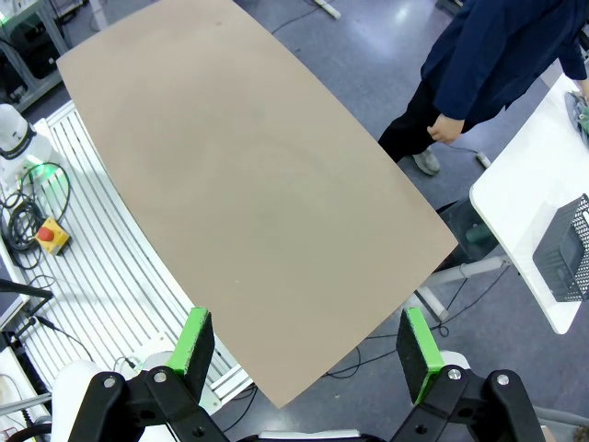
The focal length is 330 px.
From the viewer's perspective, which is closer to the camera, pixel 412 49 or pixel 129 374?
pixel 129 374

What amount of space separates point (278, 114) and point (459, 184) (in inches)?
59.11

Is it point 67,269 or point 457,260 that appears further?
point 457,260

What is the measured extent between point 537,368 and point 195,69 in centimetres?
246.0

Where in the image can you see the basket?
[566, 259]

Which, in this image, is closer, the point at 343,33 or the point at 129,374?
the point at 129,374

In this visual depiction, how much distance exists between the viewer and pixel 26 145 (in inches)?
27.83

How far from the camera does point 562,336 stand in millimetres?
1736

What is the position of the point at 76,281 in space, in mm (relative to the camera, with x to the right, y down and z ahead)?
(-599, 144, 770)

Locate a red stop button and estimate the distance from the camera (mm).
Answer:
(49, 231), 703 mm

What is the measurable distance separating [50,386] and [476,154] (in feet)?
8.141

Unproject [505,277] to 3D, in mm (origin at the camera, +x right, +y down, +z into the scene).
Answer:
(1297, 303, 1772)

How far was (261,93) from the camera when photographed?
0.830 m

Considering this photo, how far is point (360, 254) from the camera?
0.754 meters

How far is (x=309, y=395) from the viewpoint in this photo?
4.887ft

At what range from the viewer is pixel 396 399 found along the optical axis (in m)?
1.532

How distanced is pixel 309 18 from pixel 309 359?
230.1 centimetres

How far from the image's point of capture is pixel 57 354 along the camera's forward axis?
707mm

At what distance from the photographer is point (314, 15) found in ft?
6.964
